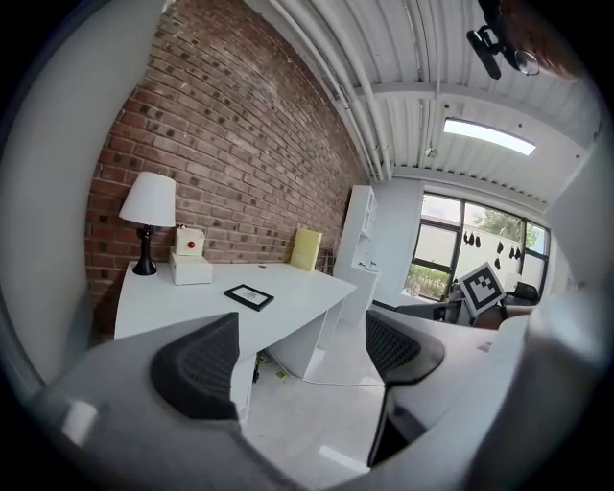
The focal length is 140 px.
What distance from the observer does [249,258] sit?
3.086 feet

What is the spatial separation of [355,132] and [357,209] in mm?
1077

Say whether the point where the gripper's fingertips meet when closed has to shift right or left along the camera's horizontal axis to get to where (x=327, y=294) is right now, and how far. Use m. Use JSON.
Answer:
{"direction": "right", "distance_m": 0.104}

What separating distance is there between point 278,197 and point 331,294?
2.471 ft

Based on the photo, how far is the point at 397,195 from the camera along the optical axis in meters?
2.59

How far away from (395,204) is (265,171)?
8.911 feet

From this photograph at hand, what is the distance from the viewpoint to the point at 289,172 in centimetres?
103.0

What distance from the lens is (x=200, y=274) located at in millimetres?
473

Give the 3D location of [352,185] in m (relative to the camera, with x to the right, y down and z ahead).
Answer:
(0.717, -0.929, 2.111)

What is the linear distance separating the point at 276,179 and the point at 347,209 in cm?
147.4

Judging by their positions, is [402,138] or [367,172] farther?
[367,172]

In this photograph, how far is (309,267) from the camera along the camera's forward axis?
1158mm

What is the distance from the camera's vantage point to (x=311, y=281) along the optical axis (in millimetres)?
913

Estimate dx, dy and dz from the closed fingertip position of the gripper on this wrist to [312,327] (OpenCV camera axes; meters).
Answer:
(0.027, 0.463, 0.720)

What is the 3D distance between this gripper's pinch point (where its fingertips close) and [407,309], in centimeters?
20.7

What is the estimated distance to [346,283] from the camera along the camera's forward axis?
106.3 centimetres

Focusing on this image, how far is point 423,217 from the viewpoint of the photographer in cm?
252.0

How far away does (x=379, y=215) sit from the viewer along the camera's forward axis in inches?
107.35

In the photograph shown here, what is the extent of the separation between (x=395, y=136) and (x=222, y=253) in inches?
110.80

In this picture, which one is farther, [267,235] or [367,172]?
[367,172]

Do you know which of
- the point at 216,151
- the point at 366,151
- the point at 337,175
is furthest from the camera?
the point at 366,151

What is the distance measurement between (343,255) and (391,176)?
2.16 metres

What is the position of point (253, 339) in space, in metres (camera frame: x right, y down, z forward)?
(-0.130, 0.234, 0.306)

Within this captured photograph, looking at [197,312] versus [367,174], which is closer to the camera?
[197,312]

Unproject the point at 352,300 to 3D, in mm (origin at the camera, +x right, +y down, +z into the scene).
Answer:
(623, 759, 1843)

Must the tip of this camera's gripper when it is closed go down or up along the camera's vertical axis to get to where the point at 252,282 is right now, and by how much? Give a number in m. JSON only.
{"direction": "down", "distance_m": 0.125}

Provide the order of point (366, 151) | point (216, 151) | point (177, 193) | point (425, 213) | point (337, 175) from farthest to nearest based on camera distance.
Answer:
point (425, 213), point (366, 151), point (337, 175), point (216, 151), point (177, 193)
